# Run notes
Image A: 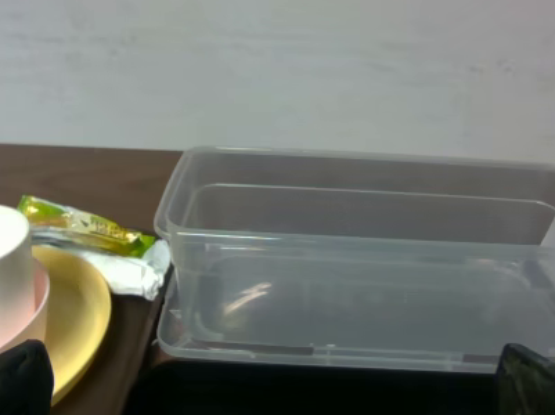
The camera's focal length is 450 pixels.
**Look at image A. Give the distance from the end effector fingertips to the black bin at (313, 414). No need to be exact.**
8 inches

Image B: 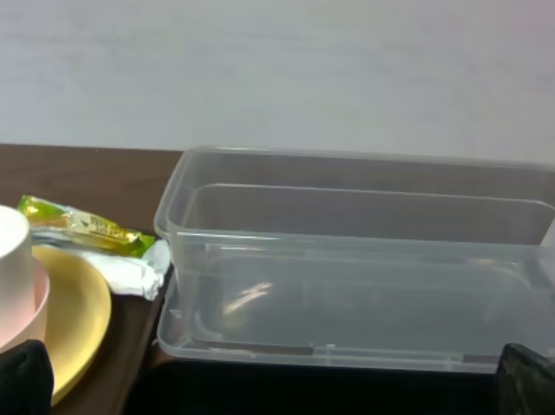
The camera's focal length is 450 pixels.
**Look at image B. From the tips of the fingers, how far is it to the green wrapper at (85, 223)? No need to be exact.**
13 inches

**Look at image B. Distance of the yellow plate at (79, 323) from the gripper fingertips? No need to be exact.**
10 inches

